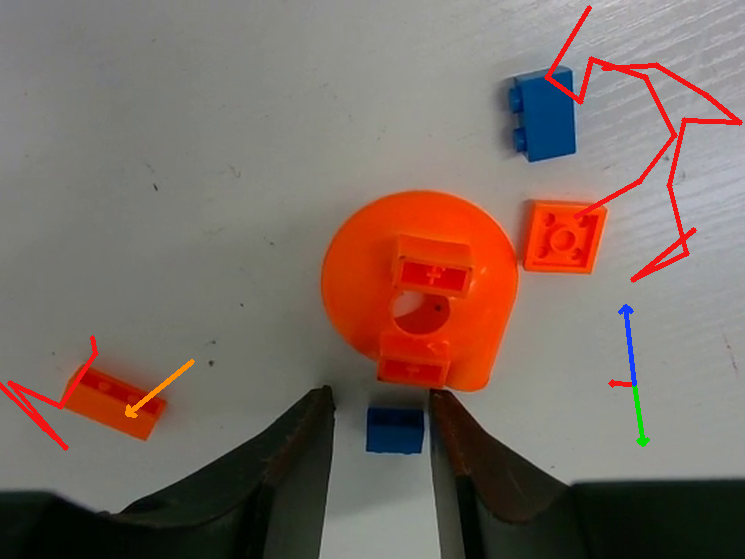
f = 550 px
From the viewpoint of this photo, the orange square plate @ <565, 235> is 12cm away.
